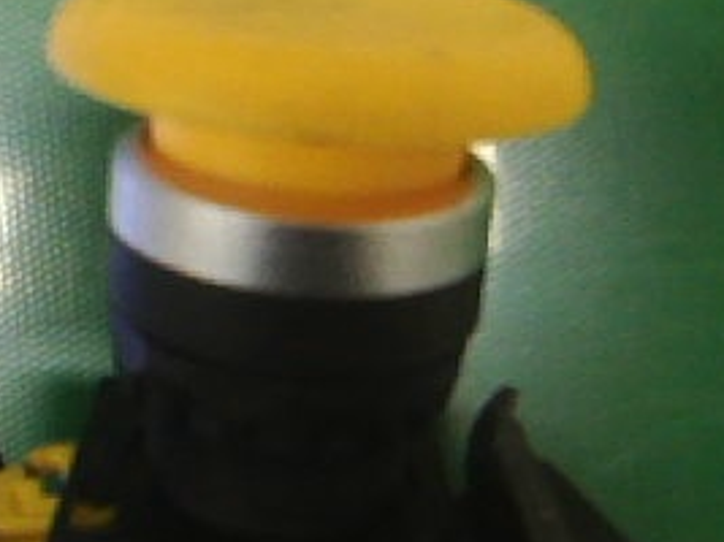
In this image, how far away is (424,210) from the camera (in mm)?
102

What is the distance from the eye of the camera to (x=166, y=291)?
103 millimetres

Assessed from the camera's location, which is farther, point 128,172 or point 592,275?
point 592,275

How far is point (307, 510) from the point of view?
10.5cm

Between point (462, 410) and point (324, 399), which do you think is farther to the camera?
point (462, 410)

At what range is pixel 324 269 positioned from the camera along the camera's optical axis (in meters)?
0.099

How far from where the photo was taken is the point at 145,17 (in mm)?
105

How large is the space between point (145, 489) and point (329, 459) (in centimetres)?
1.8

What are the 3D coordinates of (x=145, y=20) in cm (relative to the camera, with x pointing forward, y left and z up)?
(10.4, 1.7, 2.0)

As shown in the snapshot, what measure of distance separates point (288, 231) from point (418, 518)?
29mm

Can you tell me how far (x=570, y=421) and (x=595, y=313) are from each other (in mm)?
13

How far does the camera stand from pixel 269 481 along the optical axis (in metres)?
0.104

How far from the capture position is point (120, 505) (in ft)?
0.358

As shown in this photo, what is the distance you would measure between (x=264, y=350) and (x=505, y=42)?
4.1 centimetres

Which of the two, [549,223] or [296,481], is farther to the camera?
[549,223]

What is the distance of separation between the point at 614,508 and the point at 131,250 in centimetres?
7.5

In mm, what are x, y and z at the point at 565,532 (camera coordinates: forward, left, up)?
(105, -15, -20)

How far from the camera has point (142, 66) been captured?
0.102 meters

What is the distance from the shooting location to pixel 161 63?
0.101 m

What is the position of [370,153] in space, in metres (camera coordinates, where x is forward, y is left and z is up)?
(0.103, -0.001, 0.009)

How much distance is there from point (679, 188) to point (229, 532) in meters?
0.074
